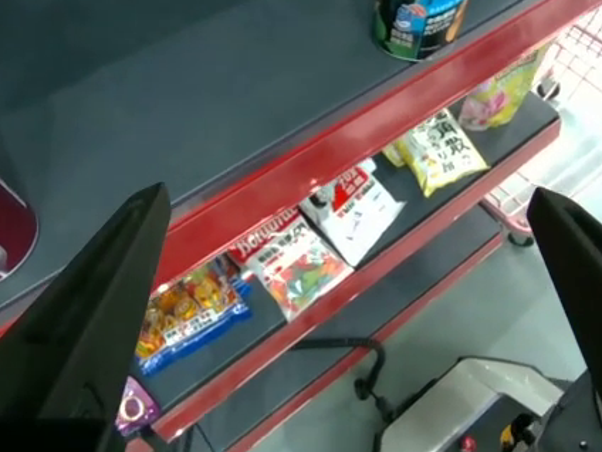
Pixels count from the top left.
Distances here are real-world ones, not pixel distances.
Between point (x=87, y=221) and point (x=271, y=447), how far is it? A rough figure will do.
~0.90 m.
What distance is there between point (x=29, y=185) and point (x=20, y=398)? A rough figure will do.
~0.28 m.
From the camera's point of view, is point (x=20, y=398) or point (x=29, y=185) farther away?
Point (x=29, y=185).
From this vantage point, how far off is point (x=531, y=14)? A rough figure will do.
~0.38 m.
